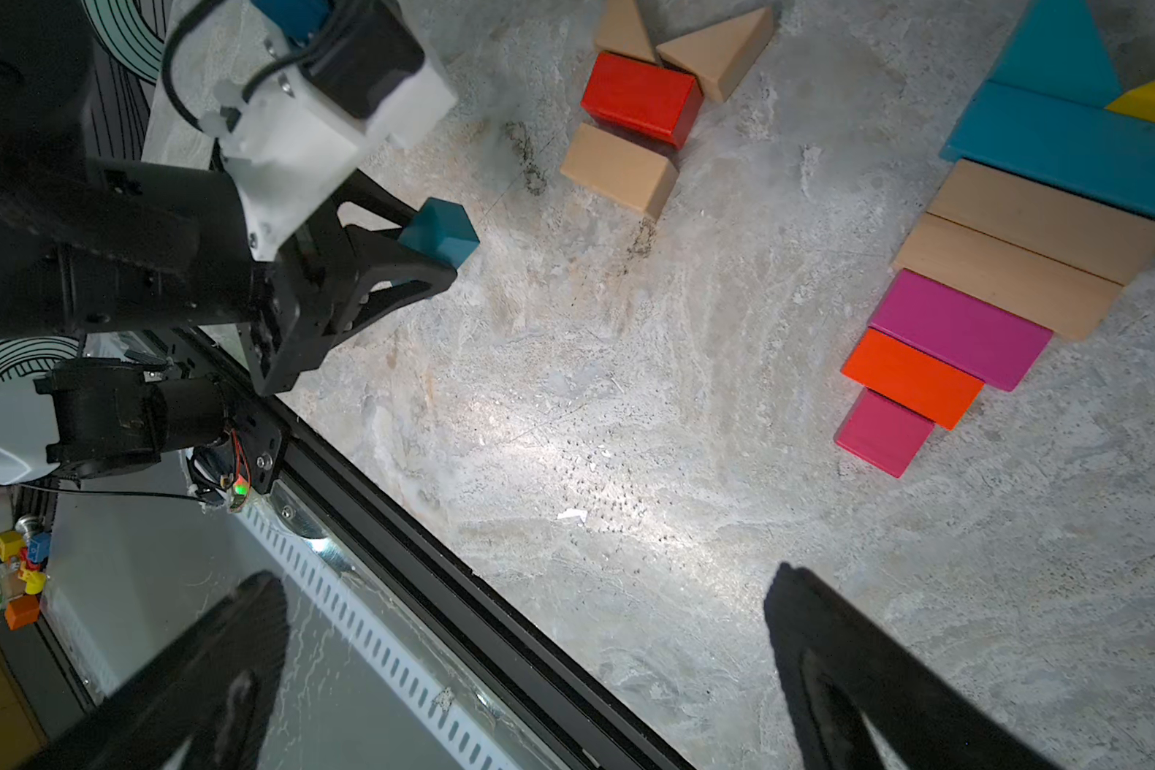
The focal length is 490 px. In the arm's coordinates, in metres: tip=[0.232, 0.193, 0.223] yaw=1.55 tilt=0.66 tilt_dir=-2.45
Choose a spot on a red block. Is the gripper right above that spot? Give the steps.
Red block: pixel (640, 97)
Spot straight below the gripper: (689, 454)
Error right in the image ≈ -0.023 m
Error up in the image ≈ 0.190 m
Image right, in the arm's axes = (cos(yaw), sin(yaw)) = (cos(1.55), sin(1.55)) = (0.021, 1.000)
Image up, in the arm's axes = (-sin(yaw), cos(yaw)) = (-1.000, 0.021)
Move = error right · image right + error up · image up = -0.023 · (0.021, 1.000) + 0.190 · (-1.000, 0.021) = (-0.190, -0.019) m
Target = tip + move = (0.232, 0.193) + (-0.190, -0.019) = (0.042, 0.174) m
Distance to move = √((-0.190)² + (-0.019)²) = 0.191 m
Lined up (within 0.02 m)? 0.191 ≥ 0.02, so no
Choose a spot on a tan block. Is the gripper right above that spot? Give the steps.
Tan block: pixel (616, 168)
Spot straight below the gripper: (689, 454)
Error right in the image ≈ -0.035 m
Error up in the image ≈ 0.153 m
Image right, in the arm's axes = (cos(yaw), sin(yaw)) = (cos(1.55), sin(1.55)) = (0.021, 1.000)
Image up, in the arm's axes = (-sin(yaw), cos(yaw)) = (-1.000, 0.021)
Move = error right · image right + error up · image up = -0.035 · (0.021, 1.000) + 0.153 · (-1.000, 0.021) = (-0.154, -0.032) m
Target = tip + move = (0.232, 0.193) + (-0.154, -0.032) = (0.078, 0.161) m
Distance to move = √((-0.154)² + (-0.032)²) = 0.157 m
Lined up (within 0.02 m)? 0.157 ≥ 0.02, so no
